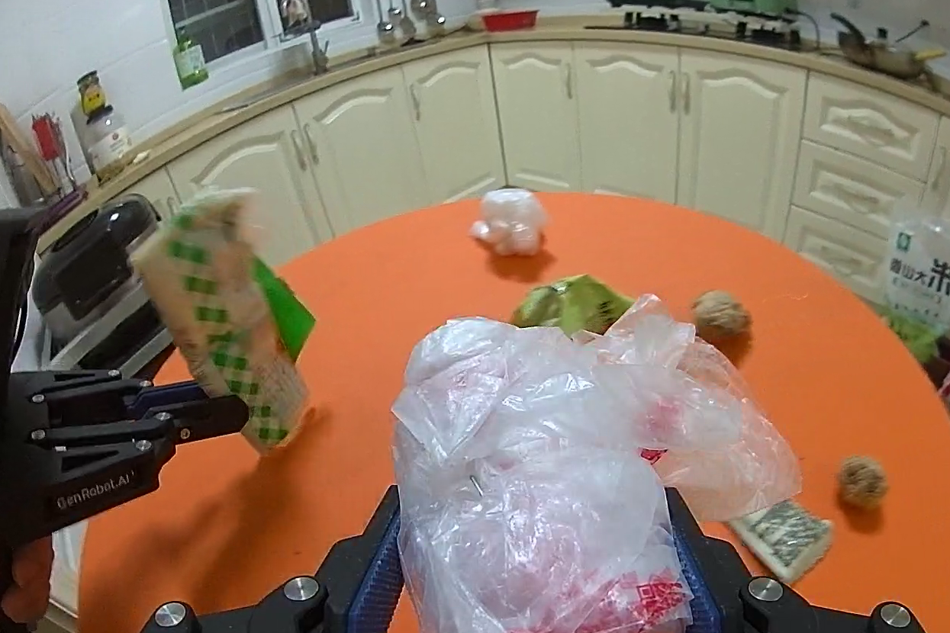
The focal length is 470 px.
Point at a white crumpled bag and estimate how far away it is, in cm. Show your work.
Position in the image: (508, 220)
Endpoints: (479, 211), (545, 233)
Span in pixels = √((545 - 479)² + (233 - 211)²) = 70 px
Physical span ≈ 4.8 cm
Distance from the camera = focal length × physical span / span in pixels = 470 × 4.8 / 70 = 32.2 cm
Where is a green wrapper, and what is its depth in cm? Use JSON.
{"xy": [573, 303], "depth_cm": 22.5}
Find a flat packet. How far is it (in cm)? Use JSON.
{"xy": [783, 532], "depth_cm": 15.2}
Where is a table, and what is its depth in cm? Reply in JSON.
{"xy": [878, 345], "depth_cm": 22.3}
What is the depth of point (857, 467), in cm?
15.6
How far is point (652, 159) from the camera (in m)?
1.380
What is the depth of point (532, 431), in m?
0.102
